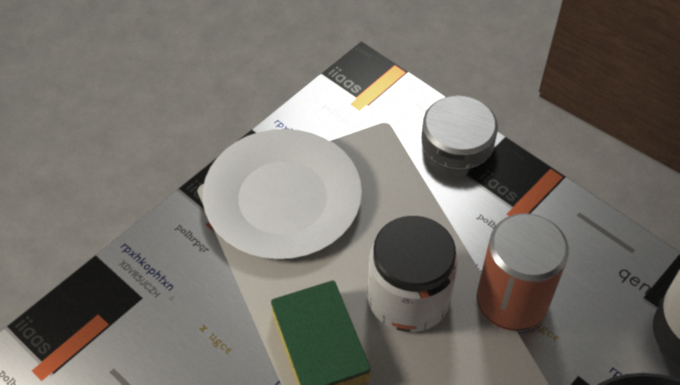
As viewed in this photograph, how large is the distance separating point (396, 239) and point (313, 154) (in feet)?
0.669

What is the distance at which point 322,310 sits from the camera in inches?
36.87

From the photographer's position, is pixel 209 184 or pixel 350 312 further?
pixel 209 184

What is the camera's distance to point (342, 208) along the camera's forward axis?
3.367 feet

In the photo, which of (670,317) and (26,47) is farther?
(26,47)

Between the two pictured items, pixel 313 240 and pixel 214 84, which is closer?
pixel 313 240

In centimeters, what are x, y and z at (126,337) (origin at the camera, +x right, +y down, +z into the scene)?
(-21.4, 14.5, 95.2)

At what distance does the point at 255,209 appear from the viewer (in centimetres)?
103.5

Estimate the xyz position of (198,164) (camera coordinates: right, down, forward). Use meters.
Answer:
(-0.326, -0.064, 2.192)

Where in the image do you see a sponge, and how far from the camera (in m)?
(320, 337), 0.920 m

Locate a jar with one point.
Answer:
(411, 273)

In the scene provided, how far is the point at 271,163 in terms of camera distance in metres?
1.072

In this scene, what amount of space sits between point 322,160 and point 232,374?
268 millimetres

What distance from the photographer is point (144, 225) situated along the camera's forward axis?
1.028 meters

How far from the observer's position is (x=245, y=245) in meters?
0.996

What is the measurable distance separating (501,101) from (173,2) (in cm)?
89.5

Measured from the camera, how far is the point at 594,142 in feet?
7.320

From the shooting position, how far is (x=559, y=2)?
249.9cm

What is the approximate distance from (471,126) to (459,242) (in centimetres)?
13.7
